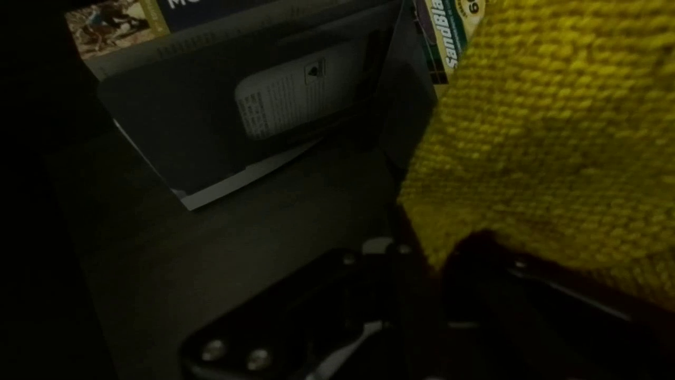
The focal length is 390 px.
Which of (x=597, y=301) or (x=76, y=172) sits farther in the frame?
(x=76, y=172)

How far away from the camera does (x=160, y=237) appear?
375 mm

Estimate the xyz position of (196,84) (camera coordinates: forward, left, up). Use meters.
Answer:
(0.247, 0.090, 0.068)

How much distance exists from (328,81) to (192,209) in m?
0.181

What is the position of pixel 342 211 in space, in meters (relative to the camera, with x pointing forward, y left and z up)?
(0.400, -0.005, -0.023)

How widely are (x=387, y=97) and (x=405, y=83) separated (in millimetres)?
36

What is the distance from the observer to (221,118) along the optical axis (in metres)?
0.286

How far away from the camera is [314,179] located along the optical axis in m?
0.409

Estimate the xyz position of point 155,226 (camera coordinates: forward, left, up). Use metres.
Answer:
(0.378, 0.178, -0.035)

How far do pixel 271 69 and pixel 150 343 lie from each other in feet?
0.863

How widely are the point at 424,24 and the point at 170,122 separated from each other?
17.8 cm

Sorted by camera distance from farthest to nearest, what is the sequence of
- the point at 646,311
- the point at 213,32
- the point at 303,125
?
the point at 303,125
the point at 213,32
the point at 646,311

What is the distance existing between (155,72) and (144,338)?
244 millimetres

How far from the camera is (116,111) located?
231mm

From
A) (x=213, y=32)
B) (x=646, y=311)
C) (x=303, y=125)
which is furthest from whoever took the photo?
(x=303, y=125)

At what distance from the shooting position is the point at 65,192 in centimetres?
37.7

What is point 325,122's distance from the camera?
37.2cm

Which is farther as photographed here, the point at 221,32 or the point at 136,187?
the point at 136,187

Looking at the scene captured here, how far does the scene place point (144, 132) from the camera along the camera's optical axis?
0.255 meters

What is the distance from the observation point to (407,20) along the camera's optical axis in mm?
264

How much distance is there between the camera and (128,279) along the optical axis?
14.19 inches

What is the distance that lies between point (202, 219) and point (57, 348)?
0.153m

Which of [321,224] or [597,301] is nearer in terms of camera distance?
[597,301]
